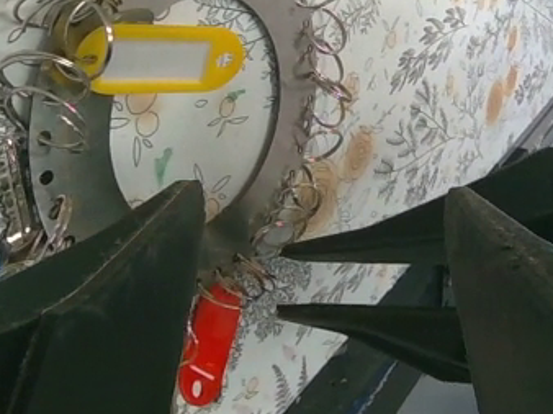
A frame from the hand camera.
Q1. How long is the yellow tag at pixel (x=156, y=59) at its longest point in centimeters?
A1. Roughly 4.8 centimetres

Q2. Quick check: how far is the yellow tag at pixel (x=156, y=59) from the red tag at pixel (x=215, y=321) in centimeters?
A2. Roughly 11.8 centimetres

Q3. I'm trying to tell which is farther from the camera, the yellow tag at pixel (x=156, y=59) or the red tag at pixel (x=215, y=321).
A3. The red tag

